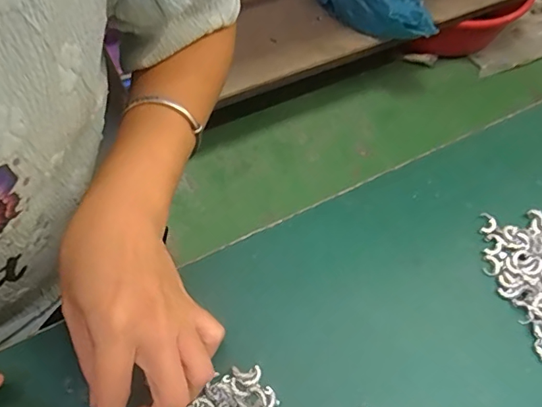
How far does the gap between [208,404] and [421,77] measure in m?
1.33

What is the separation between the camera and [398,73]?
4.597 ft

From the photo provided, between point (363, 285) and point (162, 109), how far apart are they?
18.0 centimetres

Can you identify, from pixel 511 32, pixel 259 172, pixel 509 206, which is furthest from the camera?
pixel 511 32

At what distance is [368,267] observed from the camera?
325 millimetres

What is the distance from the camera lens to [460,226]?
346 millimetres

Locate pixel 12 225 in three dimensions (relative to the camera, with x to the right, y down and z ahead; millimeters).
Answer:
(-135, 11, 237)

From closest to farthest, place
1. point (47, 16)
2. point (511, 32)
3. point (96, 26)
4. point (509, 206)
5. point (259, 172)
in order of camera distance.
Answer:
point (47, 16)
point (96, 26)
point (509, 206)
point (259, 172)
point (511, 32)

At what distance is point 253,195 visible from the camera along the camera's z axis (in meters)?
1.19

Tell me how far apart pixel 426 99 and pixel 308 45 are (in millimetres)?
441

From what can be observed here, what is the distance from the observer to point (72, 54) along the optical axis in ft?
0.74

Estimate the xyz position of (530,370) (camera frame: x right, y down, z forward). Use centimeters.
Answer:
(15.8, 10.3, 30.0)

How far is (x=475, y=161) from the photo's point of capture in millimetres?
374

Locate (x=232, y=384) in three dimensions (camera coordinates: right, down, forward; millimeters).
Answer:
(-23, 105, 268)

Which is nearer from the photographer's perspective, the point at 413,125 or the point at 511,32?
the point at 413,125

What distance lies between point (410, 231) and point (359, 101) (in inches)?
42.99

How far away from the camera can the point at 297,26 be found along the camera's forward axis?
47.10 inches

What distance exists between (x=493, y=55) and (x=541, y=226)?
121.6 cm

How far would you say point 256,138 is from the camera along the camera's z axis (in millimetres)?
1289

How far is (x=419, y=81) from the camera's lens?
141.4cm

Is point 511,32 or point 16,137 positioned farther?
point 511,32

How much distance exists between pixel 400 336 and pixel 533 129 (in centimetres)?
21.1

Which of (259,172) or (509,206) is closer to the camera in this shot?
(509,206)
